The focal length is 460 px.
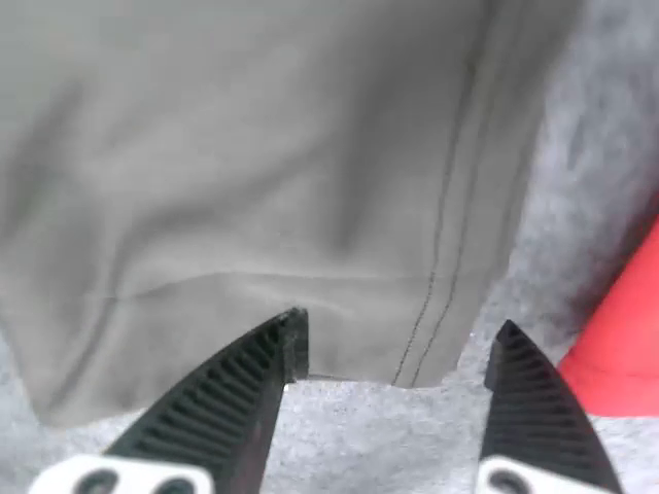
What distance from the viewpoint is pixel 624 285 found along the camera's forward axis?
5.78 inches

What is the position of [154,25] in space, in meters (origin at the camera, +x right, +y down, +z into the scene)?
(-0.052, -0.062, 0.130)

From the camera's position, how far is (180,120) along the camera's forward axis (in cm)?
14.5

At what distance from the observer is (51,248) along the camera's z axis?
0.161 meters

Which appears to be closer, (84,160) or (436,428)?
(84,160)

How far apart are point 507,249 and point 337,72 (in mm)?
86

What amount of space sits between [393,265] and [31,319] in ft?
0.471

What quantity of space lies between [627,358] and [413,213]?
85 mm

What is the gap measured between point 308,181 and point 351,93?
3.0cm

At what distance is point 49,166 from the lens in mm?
151

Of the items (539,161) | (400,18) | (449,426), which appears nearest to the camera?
(400,18)

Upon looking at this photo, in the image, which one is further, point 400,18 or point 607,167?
point 607,167

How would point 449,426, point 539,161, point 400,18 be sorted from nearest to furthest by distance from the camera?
point 400,18 → point 539,161 → point 449,426

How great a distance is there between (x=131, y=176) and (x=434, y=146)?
0.095 metres

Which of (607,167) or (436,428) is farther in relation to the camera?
(436,428)

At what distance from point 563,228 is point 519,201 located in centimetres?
2.1

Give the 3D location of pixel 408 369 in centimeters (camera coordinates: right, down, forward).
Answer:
(3.0, 5.4, 20.3)

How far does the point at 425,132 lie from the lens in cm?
13.6

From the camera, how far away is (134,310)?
0.580 feet

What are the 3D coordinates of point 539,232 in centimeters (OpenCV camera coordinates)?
(7.0, -0.5, 16.3)

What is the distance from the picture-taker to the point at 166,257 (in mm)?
164

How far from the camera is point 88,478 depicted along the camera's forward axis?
0.069 meters

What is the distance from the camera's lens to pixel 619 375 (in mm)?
155
